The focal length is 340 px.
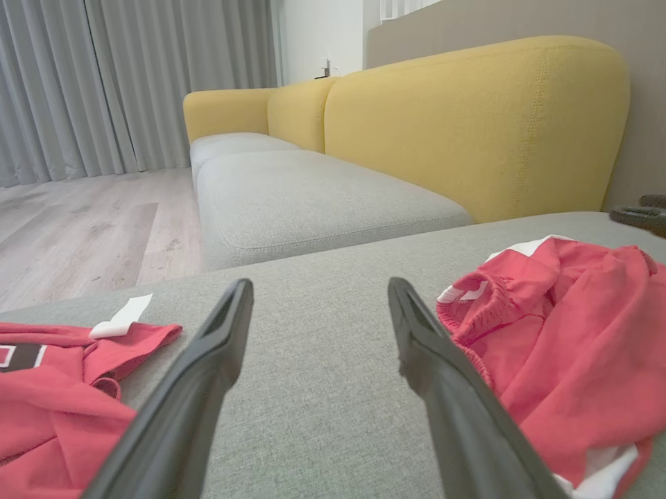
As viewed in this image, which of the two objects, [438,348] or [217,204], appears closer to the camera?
[438,348]

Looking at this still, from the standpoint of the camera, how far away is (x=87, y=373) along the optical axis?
0.21 metres

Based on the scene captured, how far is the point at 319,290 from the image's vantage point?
1.125 feet

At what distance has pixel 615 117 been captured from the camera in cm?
71.2

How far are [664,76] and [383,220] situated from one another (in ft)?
2.10

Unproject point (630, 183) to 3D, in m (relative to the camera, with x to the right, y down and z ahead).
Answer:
(0.672, -0.150, 0.768)

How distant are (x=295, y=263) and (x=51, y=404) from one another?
0.931 ft

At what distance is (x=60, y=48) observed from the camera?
262.9cm

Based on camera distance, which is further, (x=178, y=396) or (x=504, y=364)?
(x=504, y=364)

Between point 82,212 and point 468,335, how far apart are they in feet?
7.78

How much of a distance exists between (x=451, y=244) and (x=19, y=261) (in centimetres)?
174.4

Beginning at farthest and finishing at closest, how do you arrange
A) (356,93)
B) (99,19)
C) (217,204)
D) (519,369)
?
(99,19) > (356,93) > (217,204) > (519,369)

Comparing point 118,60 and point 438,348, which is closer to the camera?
point 438,348

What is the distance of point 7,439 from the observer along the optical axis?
15.8cm

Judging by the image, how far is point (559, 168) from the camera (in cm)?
70.7

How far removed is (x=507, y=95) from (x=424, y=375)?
2.545ft

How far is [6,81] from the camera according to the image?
2559mm

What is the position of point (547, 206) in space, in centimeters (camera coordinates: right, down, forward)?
(45.7, -9.1, 73.5)

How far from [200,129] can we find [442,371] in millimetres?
2874

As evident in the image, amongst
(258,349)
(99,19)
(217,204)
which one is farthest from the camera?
(99,19)

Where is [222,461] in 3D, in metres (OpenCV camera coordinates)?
(-0.061, 0.118, 0.179)

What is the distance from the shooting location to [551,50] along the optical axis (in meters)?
0.65

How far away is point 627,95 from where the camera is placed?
2.321 ft
